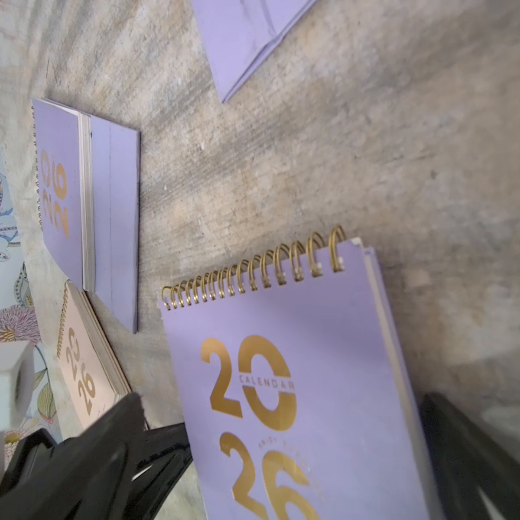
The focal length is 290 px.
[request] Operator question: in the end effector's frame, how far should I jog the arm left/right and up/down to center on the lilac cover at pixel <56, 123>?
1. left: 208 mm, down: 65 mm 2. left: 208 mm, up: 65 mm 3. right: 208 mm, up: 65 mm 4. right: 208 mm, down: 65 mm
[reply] 2. left: 208 mm, up: 65 mm
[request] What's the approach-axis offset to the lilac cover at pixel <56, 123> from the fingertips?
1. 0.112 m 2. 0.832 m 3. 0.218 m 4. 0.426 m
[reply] 3. 0.218 m
